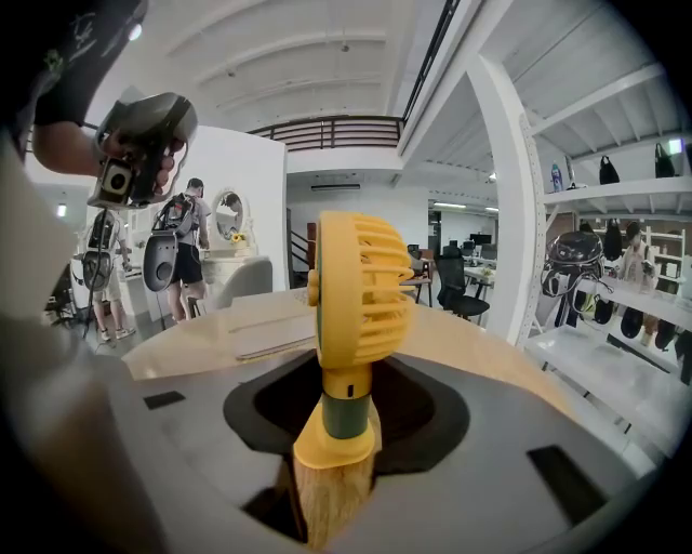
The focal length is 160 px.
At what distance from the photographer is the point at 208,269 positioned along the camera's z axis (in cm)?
140.4

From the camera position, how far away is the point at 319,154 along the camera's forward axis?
9.402ft

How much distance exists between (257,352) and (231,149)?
2.521 metres

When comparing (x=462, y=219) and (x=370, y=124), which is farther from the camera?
(x=462, y=219)

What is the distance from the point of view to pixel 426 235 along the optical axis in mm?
4151

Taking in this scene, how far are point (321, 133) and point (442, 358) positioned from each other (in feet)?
13.598

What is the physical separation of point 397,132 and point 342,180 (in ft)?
5.614

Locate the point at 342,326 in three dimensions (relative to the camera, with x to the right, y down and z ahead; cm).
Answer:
(-0.2, 2.2, 6.8)

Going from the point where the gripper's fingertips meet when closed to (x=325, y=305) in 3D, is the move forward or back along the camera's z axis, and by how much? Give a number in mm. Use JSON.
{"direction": "back", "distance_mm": 38}

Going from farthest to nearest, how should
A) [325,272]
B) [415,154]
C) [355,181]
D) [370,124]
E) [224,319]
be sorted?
[355,181] > [370,124] > [415,154] > [224,319] > [325,272]

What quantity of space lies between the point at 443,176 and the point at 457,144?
1.162 meters

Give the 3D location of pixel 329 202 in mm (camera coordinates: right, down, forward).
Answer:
(-464, -1883, 4105)

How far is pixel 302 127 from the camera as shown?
9.231ft

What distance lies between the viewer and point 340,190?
159.01 inches

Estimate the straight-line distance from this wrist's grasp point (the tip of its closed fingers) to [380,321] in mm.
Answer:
53

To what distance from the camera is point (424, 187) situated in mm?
3939

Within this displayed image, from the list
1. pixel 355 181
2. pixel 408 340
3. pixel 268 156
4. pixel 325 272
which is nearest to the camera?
pixel 325 272

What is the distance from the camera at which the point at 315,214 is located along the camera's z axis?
416.9cm

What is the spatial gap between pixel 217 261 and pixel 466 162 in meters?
4.431

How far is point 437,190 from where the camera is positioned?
416.1 centimetres

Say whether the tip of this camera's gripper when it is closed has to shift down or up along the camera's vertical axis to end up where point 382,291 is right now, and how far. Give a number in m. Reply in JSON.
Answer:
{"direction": "up", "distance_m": 0.045}

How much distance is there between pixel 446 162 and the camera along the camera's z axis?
8.844ft

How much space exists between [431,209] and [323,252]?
5.860 m

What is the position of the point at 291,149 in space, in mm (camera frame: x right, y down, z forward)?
(-1197, -2688, 2942)

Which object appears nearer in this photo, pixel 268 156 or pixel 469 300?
pixel 268 156

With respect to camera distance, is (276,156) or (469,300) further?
(469,300)

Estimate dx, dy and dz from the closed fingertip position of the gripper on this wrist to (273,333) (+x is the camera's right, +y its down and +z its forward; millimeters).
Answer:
(-99, 33, 110)
